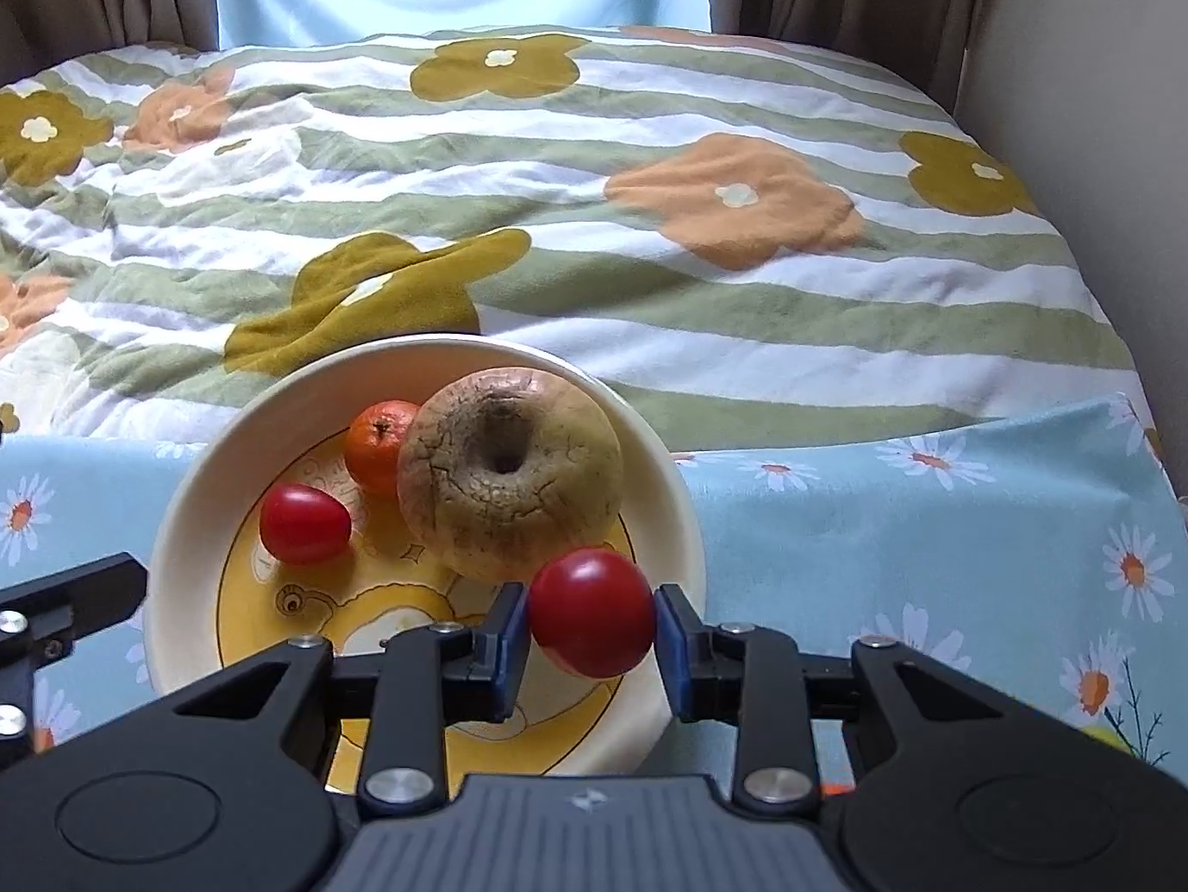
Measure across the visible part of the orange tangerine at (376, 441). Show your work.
Real size ≈ 3.7 cm
Endpoints: (364, 495), (386, 401)
Apparent size = √((386 − 364)² + (495 − 401)²) = 97 px
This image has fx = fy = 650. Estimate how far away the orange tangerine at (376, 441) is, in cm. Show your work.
Depth = focal length × real size / apparent size = 650 × 3.7 / 97 = 24.8 cm
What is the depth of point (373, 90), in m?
0.817
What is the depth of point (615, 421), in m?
0.231
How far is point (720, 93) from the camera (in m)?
0.813
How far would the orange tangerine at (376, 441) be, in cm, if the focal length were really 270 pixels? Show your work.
Depth = focal length × real size / apparent size = 270 × 3.7 / 97 = 10.3 cm
